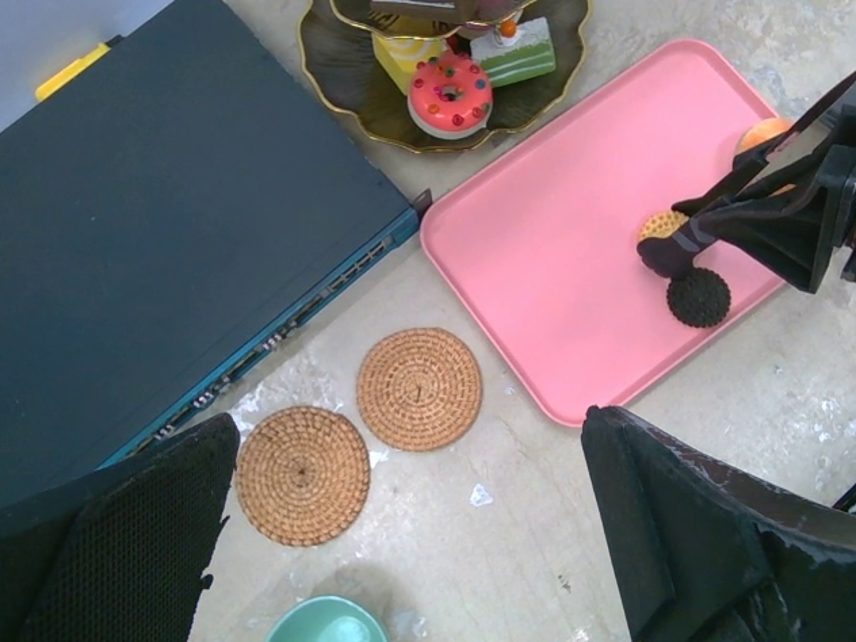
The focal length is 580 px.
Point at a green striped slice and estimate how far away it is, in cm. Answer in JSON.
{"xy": [515, 60], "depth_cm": 47.1}
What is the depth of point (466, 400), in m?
0.459
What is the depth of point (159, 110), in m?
0.480
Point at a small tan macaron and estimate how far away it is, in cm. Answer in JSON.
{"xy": [661, 225], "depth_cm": 46.7}
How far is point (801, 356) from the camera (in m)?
0.454
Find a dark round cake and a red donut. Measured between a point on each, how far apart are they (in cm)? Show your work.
Dark round cake: pixel (698, 298), depth ~ 46.1 cm
Red donut: pixel (451, 92), depth ~ 45.9 cm
Offset in the image plane ~ 25.5 cm
Depth offset = 46.1 - 45.9 = 0.2 cm
Straight-line distance = sqrt(offset in the image plane**2 + depth offset**2) = sqrt(25.5**2 + 0.2**2) = 25.5 cm
